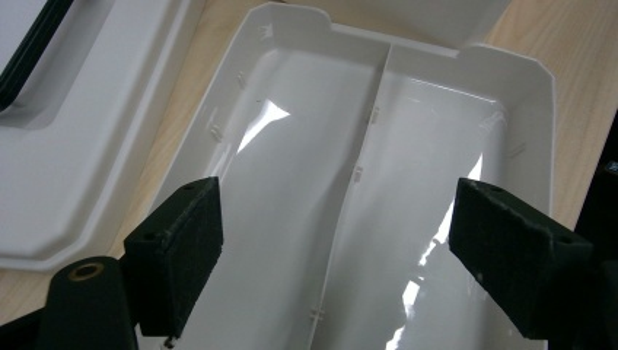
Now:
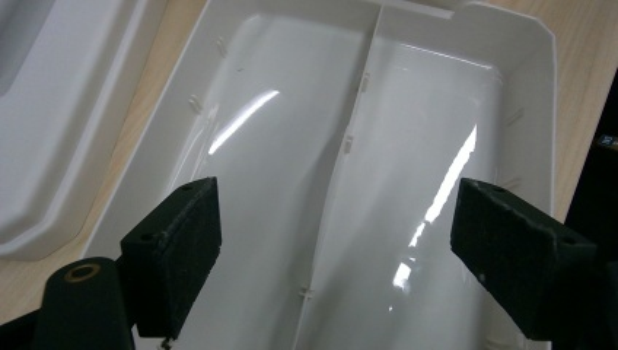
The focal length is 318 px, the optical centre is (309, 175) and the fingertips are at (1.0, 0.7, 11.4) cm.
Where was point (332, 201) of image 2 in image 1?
[344, 225]
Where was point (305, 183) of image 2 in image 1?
[317, 208]
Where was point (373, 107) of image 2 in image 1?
[383, 136]
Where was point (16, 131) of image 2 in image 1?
[60, 157]
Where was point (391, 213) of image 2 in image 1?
[400, 235]
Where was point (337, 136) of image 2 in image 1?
[348, 165]
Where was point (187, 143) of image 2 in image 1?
[208, 169]
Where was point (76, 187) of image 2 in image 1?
[108, 209]
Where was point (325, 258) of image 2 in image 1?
[336, 279]
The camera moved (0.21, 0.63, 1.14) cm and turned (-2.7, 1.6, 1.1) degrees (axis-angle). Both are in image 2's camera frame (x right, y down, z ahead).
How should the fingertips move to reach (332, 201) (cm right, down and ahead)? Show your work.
In image 1: (344, 225)
Lens distortion: small
Corrected for the turn = (344, 225) rotated by (2.7, -1.6, -1.1) degrees = (336, 209)
Disparity in y = 209 - 201 = 8 px, too small to triangulate
Depth ~ 16.4 cm
Right of the camera = (x - centre x) * depth / focal length = (332 - 309) * 16.4 / 318 = 1.2 cm
Down from the camera = (y - centre y) * depth / focal length = (201 - 175) * 16.4 / 318 = 1.3 cm
Offset = (right, down, depth) - fingertips = (1.2, 1.3, 16.4) - (1.0, 0.7, 11.4) = (0.2, 0.6, 5.0) cm
Between the fingers? no
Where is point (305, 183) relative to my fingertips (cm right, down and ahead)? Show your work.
In image 1: (317, 208)
Lens distortion: small, but the point shifts too little to triangulate reliably
Depth ~ 16.7 cm
Right of the camera = (x - centre x) * depth / focal length = (305 - 309) * 16.7 / 318 = -0.2 cm
Down from the camera = (y - centre y) * depth / focal length = (183 - 175) * 16.7 / 318 = 0.4 cm
Offset = (right, down, depth) - fingertips = (-0.2, 0.4, 16.7) - (1.0, 0.7, 11.4) = (-1.2, -0.3, 5.3) cm
Between the fingers? no
